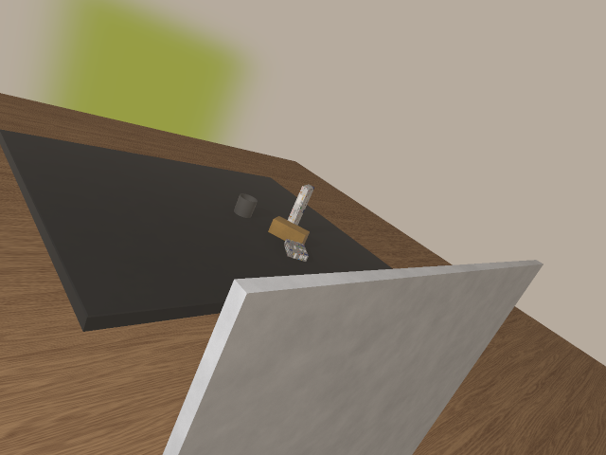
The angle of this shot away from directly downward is 72°.
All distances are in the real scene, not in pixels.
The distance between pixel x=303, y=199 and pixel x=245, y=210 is 173 mm.
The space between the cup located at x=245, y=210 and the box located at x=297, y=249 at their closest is 150 mm.
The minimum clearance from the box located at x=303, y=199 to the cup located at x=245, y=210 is 104 mm.
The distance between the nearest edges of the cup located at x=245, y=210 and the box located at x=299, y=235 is 76 mm.
